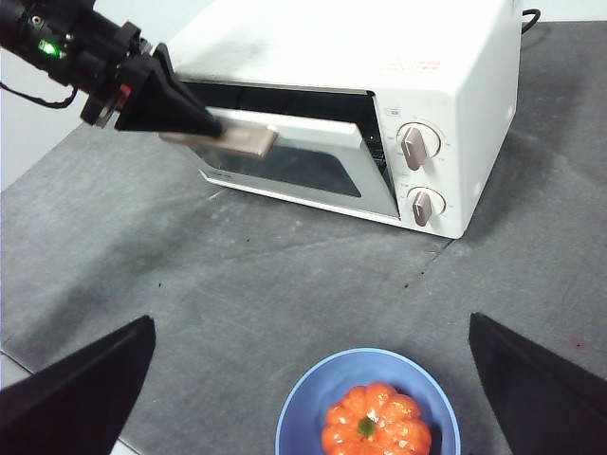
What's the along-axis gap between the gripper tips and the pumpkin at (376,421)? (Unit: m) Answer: about 0.138 metres
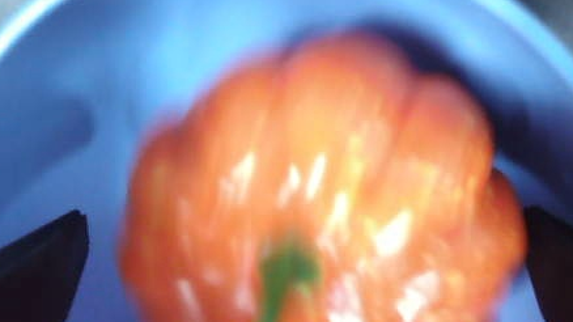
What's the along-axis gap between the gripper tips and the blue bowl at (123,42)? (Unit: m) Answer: about 0.021 metres
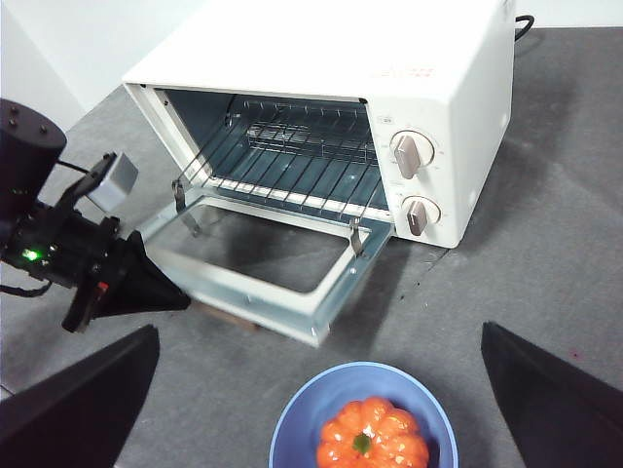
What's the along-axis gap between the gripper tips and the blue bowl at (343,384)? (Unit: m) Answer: about 0.192 metres
